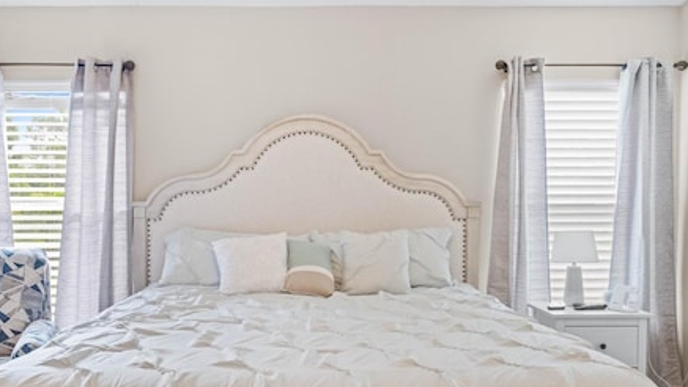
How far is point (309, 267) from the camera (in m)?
3.487
